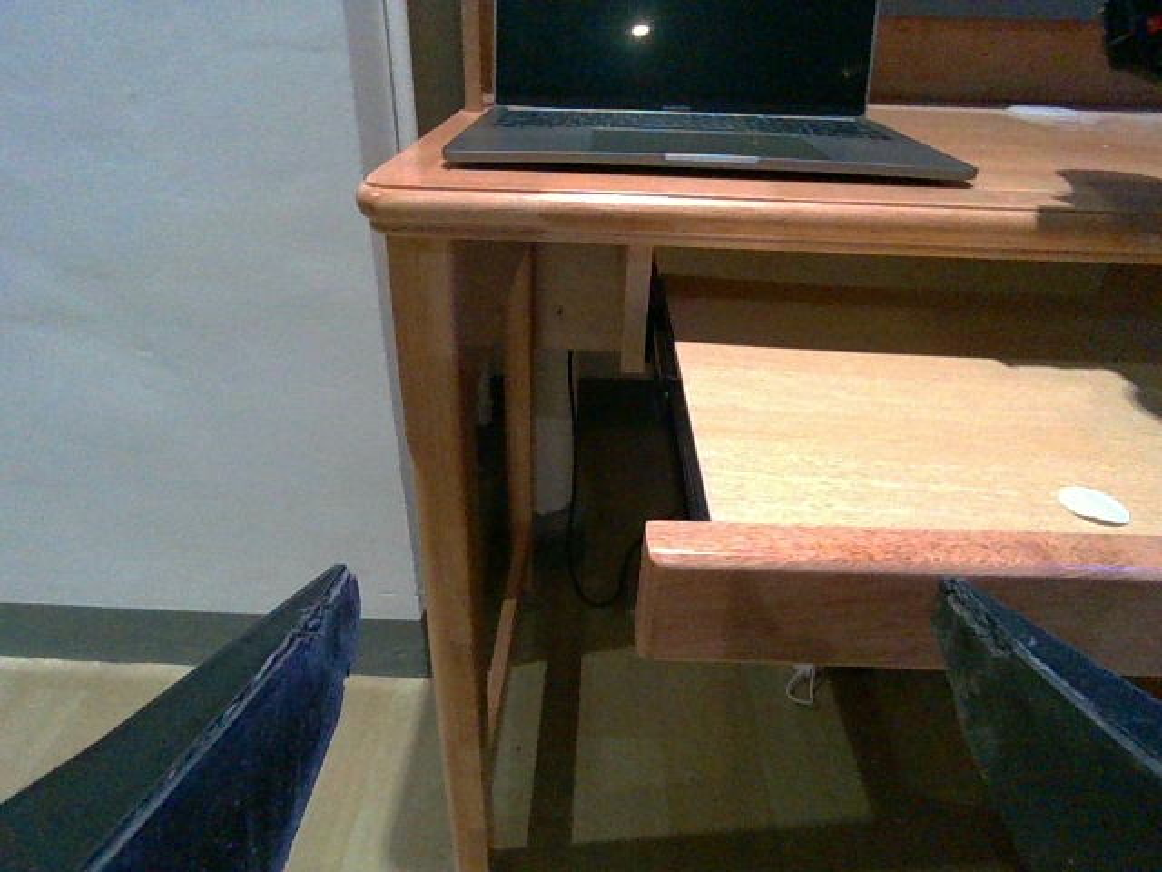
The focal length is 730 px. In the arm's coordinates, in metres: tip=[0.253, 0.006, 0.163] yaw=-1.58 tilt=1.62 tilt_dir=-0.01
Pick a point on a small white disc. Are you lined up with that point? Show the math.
Small white disc: pixel (1093, 504)
Spot straight below the gripper: below the image
Gap right in the image ≈ 0.197 m
Gap up in the image ≈ 0.160 m
Image right, in the arm's axes = (cos(yaw), sin(yaw)) = (cos(-1.58), sin(-1.58)) = (-0.009, -1.000)
Image up, in the arm's axes = (-sin(yaw), cos(yaw)) = (1.000, -0.009)
Move = gap right × image right + gap up × image up = 0.197 × (-0.009, -1.000) + 0.160 × (1.000, -0.009) = (0.158, -0.198) m
New position = tip + move = (0.253, 0.006) + (0.158, -0.198) = (0.411, -0.192) m
Distance to move = √(0.158² + (-0.198)²) = 0.253 m
Lined up (within 0.02 m)? 0.253 ≥ 0.02, so no
